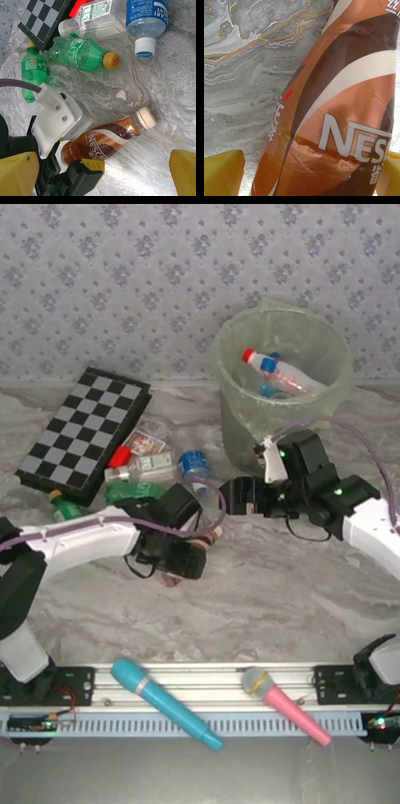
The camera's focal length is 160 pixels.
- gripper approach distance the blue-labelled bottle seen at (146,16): 17.9 centimeters
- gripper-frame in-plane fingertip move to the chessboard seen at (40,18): left by 15.9 centimeters; up by 8.4 centimeters
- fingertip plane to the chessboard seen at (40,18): 39.0 centimeters
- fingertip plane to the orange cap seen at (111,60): 19.6 centimeters
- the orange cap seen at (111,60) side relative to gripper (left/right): right
